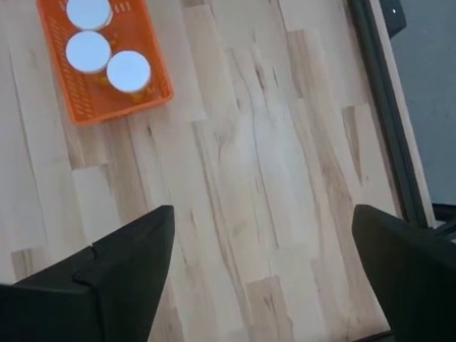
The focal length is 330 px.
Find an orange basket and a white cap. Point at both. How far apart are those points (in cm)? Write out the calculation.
Orange basket: pixel (97, 103), depth: about 40.6 cm
White cap: pixel (128, 67), depth: about 34.8 cm
Difference in the image plane: about 6.3 cm
Depth difference = 40.6 - 34.8 = 5.8 cm
Distance = sqrt(difference in the image plane^2 + depth difference^2) = sqrt(6.3^2 + 5.8^2) = 8.6 cm
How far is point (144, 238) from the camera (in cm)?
7.9
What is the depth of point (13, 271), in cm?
38.7
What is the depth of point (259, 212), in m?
0.421
